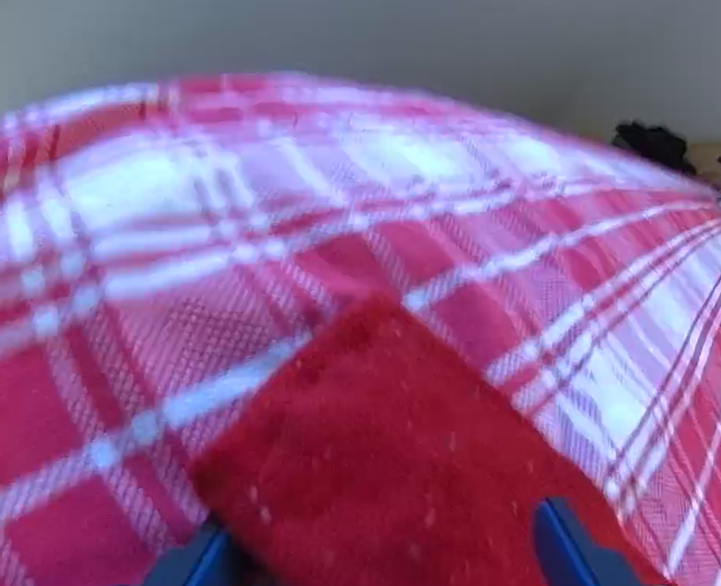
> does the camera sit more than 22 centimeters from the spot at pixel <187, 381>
No
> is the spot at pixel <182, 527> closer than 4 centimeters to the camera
No
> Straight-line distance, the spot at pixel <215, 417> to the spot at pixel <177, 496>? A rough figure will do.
2 centimeters
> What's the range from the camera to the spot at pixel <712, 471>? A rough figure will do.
18 centimeters
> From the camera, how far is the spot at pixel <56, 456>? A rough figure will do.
8 centimeters
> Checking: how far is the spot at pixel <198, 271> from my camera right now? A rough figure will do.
12 centimeters
